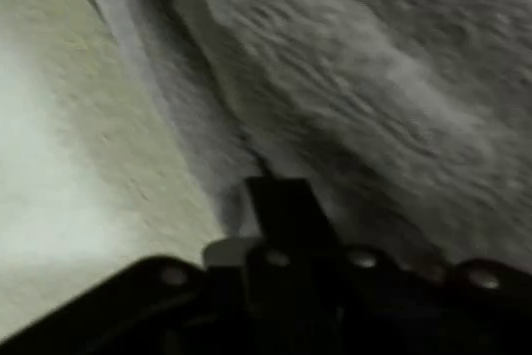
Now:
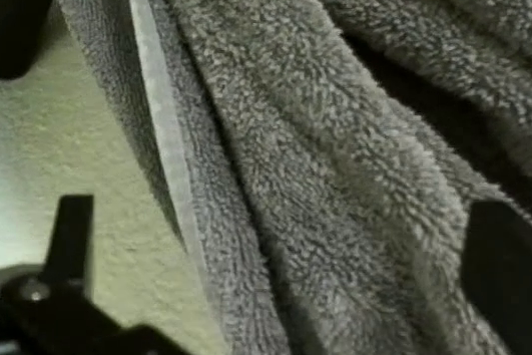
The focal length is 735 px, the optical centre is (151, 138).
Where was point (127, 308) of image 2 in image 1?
[135, 105]
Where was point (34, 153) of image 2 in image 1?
out of view
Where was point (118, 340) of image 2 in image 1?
on the gripper
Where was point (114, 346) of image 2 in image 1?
on the gripper
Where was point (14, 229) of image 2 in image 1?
out of view
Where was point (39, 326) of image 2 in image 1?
on the gripper
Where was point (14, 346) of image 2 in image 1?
on the gripper
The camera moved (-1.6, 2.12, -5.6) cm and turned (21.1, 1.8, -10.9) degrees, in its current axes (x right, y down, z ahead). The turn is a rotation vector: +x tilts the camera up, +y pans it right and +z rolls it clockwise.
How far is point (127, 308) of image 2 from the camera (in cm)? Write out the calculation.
In image 1: (135, 105)
Lens distortion: small
Without the rotation = (135, 105) rotated by (-21.1, -1.8, 10.9) degrees = (90, 378)
Parallax in y = 378 - 308 = 70 px
Pixels from centre = 378 - 138 = 240 px
Depth = (focal length * move down - pixels from centre * move ahead) / parallax = (735 * 2.12 - 240 * (-5.6)) / 70 = (1558.2 - (-1344)) / 70 = 2902.2 / 70 = 41.5 cm
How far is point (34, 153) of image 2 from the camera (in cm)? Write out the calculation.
In image 1: out of view, so can't triangulate
Depth: about 51.8 cm
